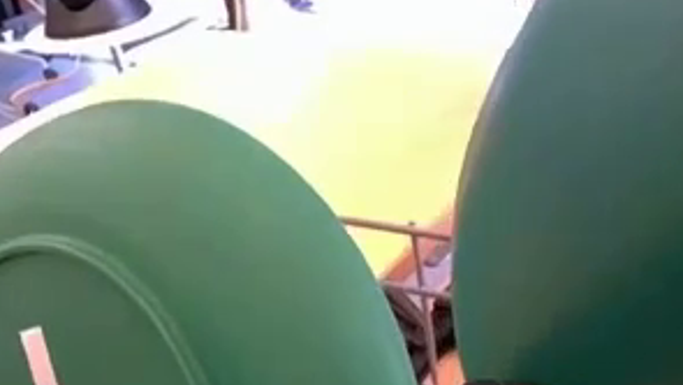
depth from camera for the spot at (246, 298)
Answer: 21.7 centimeters
If you measured from the camera, how much farther would the spot at (329, 147) be than the spot at (674, 358)?
Answer: 79.9 centimeters
Check which of the spot at (355, 128) and the spot at (123, 15) is farther from the camera.
Answer: The spot at (123, 15)
